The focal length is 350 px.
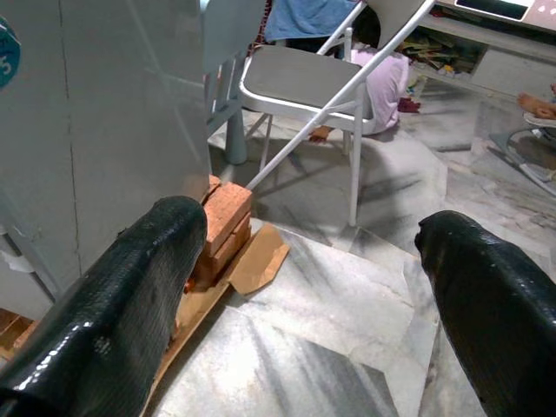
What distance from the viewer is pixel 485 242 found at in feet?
0.25

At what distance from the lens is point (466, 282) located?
0.08 metres

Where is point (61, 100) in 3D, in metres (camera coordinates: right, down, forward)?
(-0.235, -0.115, 0.379)

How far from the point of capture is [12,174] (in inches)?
13.71

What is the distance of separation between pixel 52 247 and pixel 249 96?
0.59 meters

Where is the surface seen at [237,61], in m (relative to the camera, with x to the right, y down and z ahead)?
(-0.113, -0.409, 0.989)

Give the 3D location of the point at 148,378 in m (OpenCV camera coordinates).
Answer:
(-0.026, 0.036, 0.072)

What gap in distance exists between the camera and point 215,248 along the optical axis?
2.767 ft

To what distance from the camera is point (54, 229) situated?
1.392 ft

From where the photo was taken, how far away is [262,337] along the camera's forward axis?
86.3cm

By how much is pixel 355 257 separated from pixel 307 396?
16.69 inches

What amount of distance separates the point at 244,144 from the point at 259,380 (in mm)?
769

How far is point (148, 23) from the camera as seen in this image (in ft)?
1.58

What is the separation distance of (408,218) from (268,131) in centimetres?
56.3

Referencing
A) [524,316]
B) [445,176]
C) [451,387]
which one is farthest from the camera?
[445,176]

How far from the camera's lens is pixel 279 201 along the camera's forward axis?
3.898 feet

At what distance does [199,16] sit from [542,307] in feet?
2.25

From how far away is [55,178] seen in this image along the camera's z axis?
402mm

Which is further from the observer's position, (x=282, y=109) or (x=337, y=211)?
(x=337, y=211)

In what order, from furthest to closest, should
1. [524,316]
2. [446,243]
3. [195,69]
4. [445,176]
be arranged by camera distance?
[445,176] > [195,69] > [446,243] > [524,316]

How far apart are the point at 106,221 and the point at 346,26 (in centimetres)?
93.0

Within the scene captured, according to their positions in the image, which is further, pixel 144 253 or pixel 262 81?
pixel 262 81

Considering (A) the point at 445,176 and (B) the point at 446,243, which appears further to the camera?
(A) the point at 445,176
